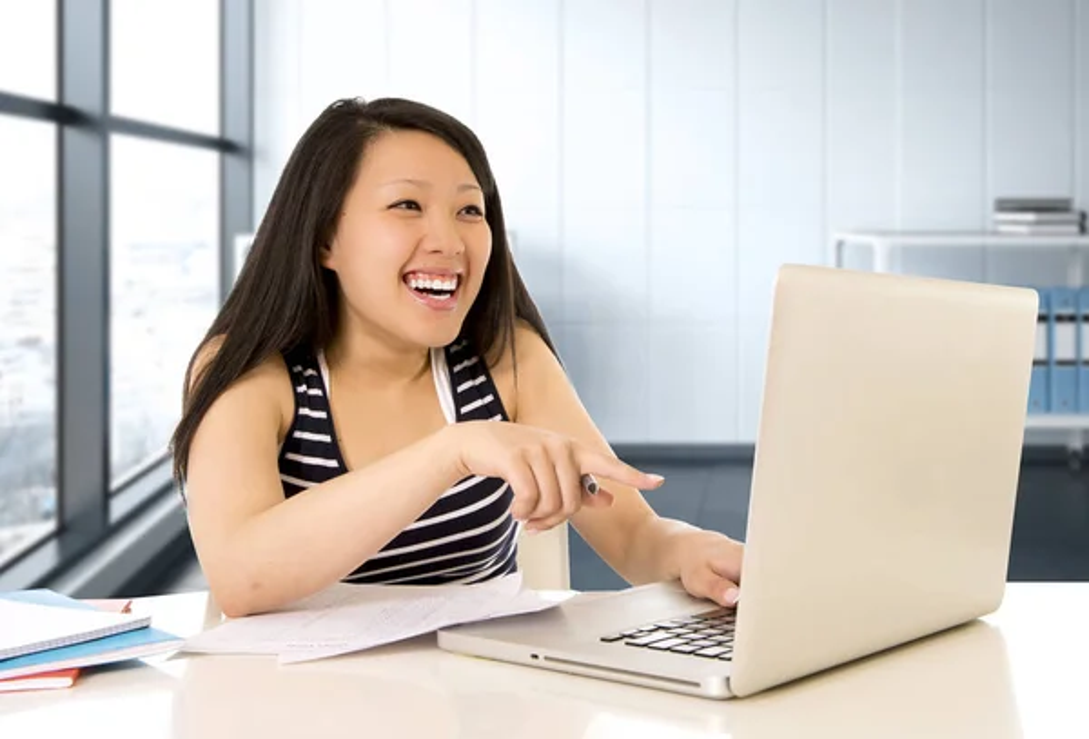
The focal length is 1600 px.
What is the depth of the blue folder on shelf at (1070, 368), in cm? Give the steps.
Opposite edges: (1066, 287), (1065, 413)
Physical span ≈ 37.7 cm
Span in the image = √((1066 − 1065)² + (413 − 287)²) = 126 px
Distance = focal length × physical span / span in the image = 1600 × 37.7 / 126 = 478.7 cm
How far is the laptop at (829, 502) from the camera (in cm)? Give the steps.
Opposite edges: (438, 641), (1035, 296)
Physical span ≈ 45.7 cm
Span in the image = √((1035 − 438)² + (641 − 296)²) = 690 px
Distance = focal length × physical span / span in the image = 1600 × 45.7 / 690 = 106.0 cm
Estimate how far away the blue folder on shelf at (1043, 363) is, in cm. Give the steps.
Opposite edges: (1047, 289), (1038, 413)
Physical span ≈ 37.2 cm
Span in the image = √((1047 − 1038)² + (413 − 289)²) = 124 px
Distance = focal length × physical span / span in the image = 1600 × 37.2 / 124 = 480.0 cm
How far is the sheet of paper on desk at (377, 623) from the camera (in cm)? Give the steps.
Opposite edges: (185, 651), (519, 576)
Physical span ≈ 26.1 cm
Span in the image = √((519 − 185)² + (651 − 576)²) = 342 px
Distance = focal length × physical span / span in the image = 1600 × 26.1 / 342 = 122.1 cm
